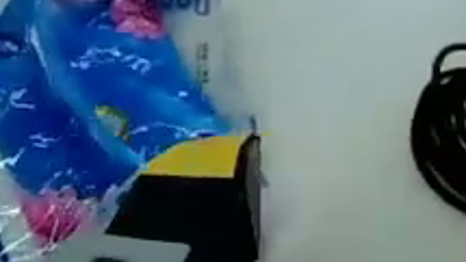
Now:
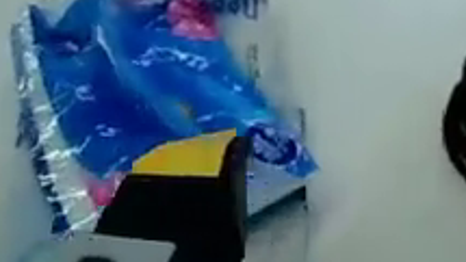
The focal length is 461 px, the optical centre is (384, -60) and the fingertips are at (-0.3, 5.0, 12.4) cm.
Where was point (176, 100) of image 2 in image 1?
[112, 109]
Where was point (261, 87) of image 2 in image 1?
[208, 92]
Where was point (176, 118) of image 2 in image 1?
[109, 129]
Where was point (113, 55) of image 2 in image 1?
[46, 58]
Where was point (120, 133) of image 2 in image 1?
[55, 144]
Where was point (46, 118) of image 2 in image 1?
out of view
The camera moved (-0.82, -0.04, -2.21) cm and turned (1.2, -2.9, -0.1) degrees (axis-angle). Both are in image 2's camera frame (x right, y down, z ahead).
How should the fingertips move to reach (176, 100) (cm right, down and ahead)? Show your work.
In image 1: (112, 109)
Lens distortion: too large to triangulate
Depth ≈ 16.2 cm
Right of the camera ≈ -8.3 cm
Down from the camera ≈ 6.4 cm
From the fingertips = (right, down, depth) − fingertips = (-8.3, 6.4, 16.2) − (-0.3, 5.0, 12.4) = (-8.0, 1.4, 3.8) cm
Is that point where the fingertips would close? no
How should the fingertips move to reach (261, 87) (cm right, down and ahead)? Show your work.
In image 1: (208, 92)
Lens distortion: too large to triangulate
Depth ≈ 21.0 cm
Right of the camera ≈ -6.0 cm
Down from the camera ≈ 7.2 cm
From the fingertips = (right, down, depth) − fingertips = (-6.0, 7.2, 21.0) − (-0.3, 5.0, 12.4) = (-5.7, 2.2, 8.6) cm
Is that point where the fingertips would close? no
